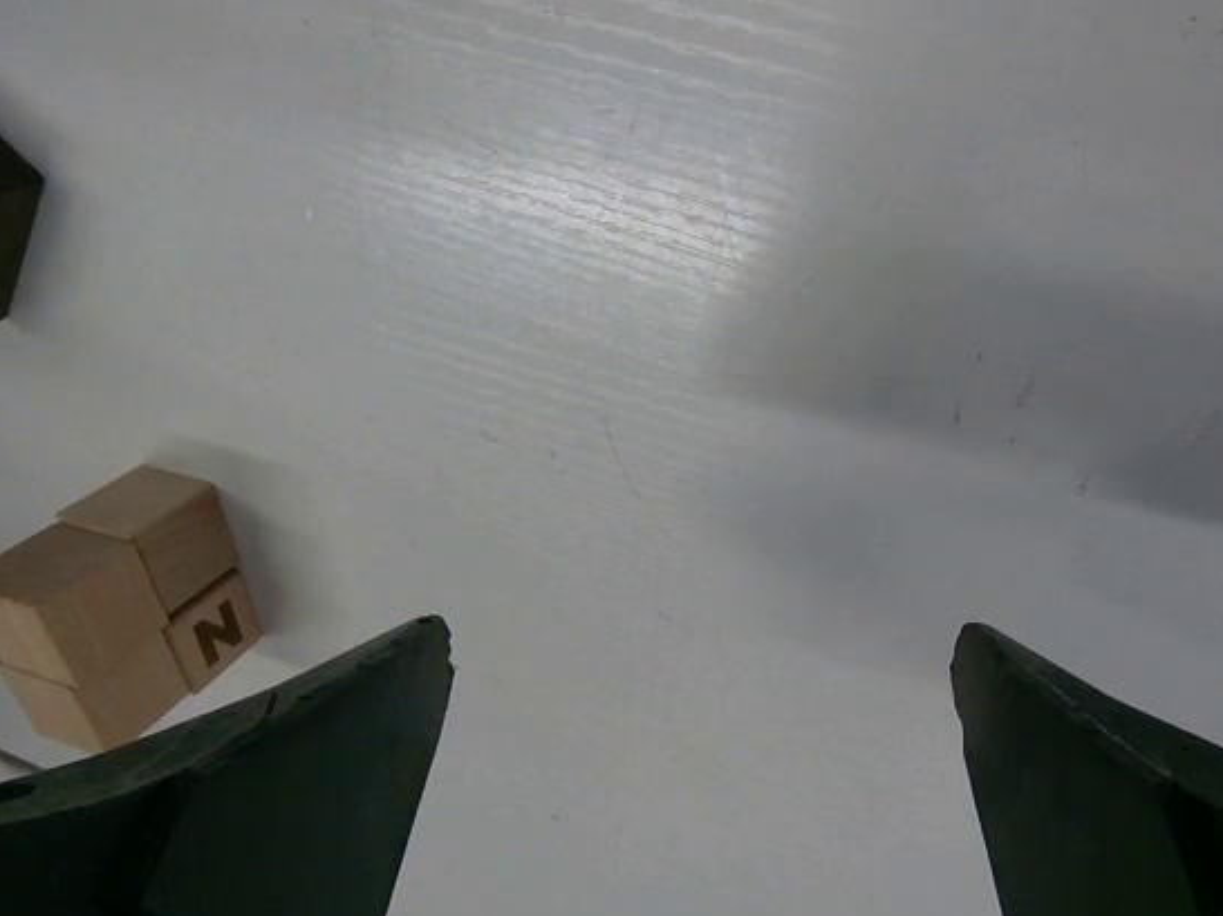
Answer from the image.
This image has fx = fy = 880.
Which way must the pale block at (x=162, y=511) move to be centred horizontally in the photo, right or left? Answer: right
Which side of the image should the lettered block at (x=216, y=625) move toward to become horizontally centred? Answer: right
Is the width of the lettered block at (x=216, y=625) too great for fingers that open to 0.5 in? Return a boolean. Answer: true
